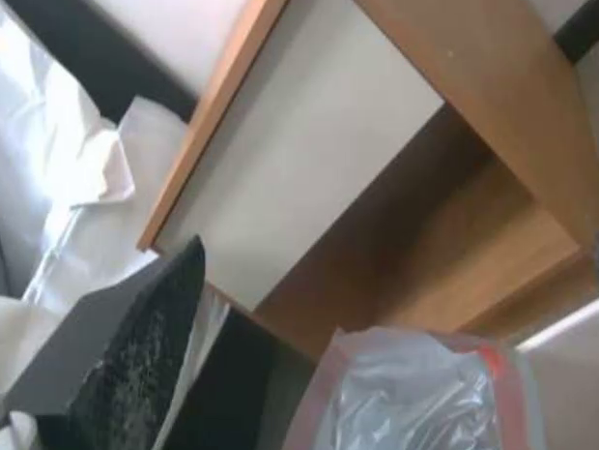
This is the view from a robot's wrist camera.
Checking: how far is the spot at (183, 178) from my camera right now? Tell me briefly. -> 51.8 cm, roughly.
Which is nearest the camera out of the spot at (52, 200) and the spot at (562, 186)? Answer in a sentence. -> The nearer one is the spot at (562, 186).
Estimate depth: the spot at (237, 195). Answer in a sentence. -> I'd say 54.4 cm.
